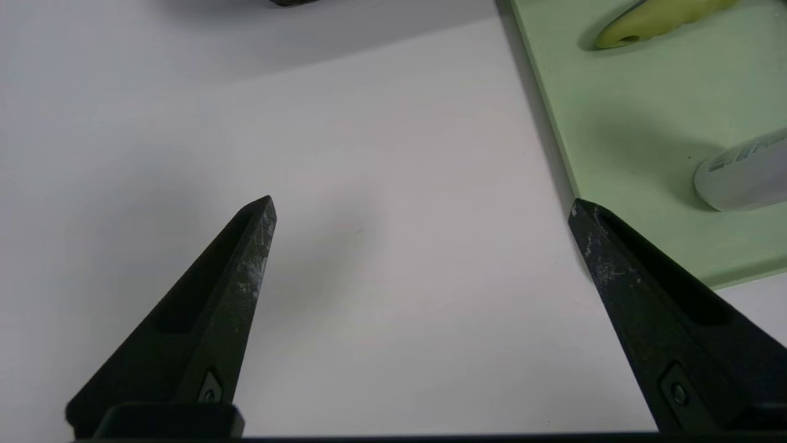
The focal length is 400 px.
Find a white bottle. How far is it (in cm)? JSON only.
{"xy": [741, 176], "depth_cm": 22.8}
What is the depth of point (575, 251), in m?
0.264
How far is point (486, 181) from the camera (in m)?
0.274
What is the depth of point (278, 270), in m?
0.268
